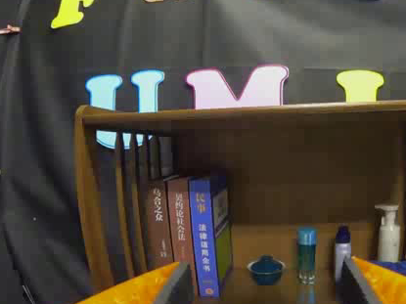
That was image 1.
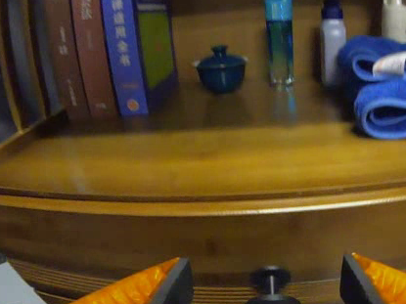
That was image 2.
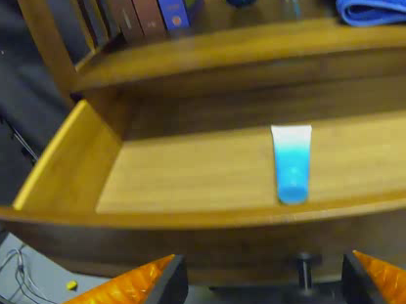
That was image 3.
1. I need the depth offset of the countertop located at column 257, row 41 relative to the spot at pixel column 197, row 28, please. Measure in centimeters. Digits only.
-9.9
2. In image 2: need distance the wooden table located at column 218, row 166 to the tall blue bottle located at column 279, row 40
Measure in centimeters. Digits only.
24.7
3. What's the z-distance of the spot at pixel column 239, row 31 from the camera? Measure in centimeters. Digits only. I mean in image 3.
39.6
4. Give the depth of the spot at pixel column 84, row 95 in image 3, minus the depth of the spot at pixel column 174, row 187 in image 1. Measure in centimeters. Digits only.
-18.1
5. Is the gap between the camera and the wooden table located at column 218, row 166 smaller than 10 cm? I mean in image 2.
No
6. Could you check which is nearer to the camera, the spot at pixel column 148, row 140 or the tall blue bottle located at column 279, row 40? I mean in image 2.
spot at pixel column 148, row 140
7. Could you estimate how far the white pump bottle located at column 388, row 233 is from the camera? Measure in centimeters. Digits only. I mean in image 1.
53.5
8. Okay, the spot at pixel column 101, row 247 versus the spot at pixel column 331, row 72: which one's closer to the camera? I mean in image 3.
spot at pixel column 101, row 247
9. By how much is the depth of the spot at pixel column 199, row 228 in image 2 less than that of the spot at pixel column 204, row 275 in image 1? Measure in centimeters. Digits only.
37.1
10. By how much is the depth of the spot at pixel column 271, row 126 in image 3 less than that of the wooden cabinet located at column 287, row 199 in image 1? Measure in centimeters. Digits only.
27.9
